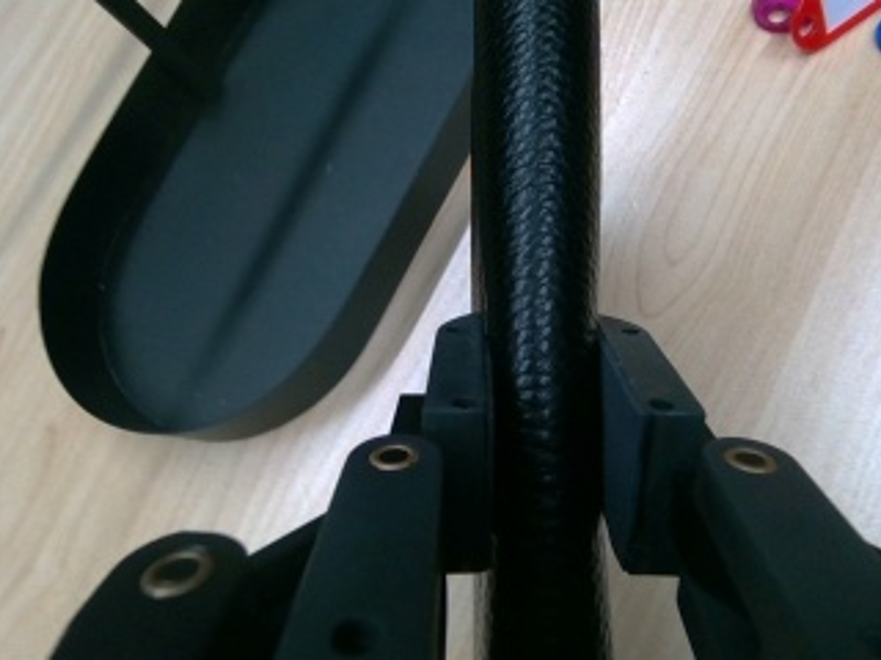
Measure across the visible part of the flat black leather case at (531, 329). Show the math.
Actual size ≈ 1.7 cm
Edges: (485, 330), (595, 329)
Size in pixels = √((595 - 485)² + (330 - 329)²) = 110 px
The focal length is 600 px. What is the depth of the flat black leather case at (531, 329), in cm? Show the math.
Depth = focal length × actual size / size in pixels = 600 × 1.7 / 110 = 9.3 cm
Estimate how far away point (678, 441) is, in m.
0.077
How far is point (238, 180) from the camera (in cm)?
27.7
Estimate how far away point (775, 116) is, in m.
0.216
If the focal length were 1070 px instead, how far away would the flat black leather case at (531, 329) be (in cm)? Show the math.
Depth = focal length × actual size / size in pixels = 1070 × 1.7 / 110 = 16.5 cm
